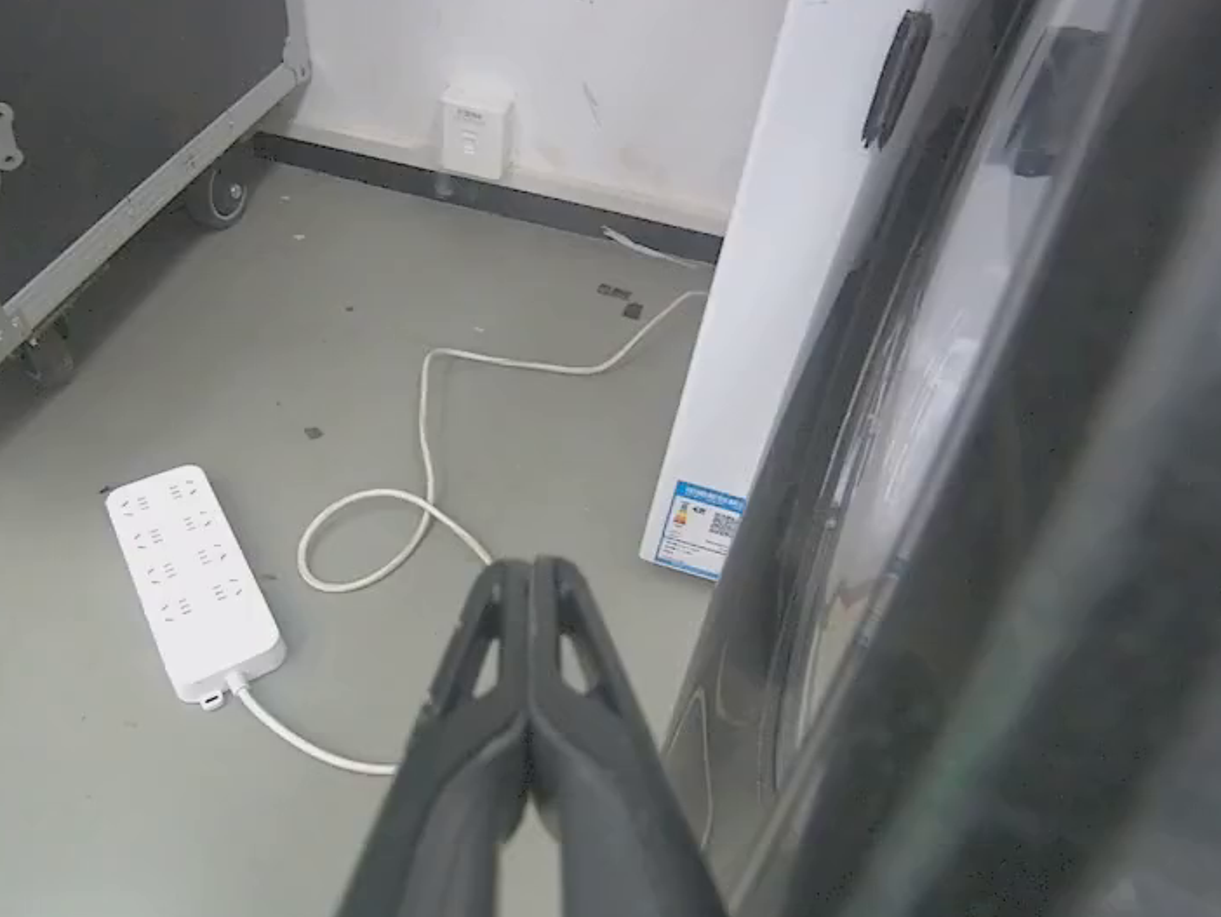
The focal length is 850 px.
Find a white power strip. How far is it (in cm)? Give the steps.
Location: (211, 623)
Edge pixels: (143, 608), (246, 561)
Size in pixels = sqrt((246 - 143)^2 + (608 - 561)^2) = 113 px
Actual size: about 9.3 cm
Distance from the camera = focal length * actual size / size in pixels = 850 * 9.3 / 113 = 70.0 cm
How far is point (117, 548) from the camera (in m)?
0.801
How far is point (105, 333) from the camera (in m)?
1.002
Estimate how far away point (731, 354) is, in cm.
57.7
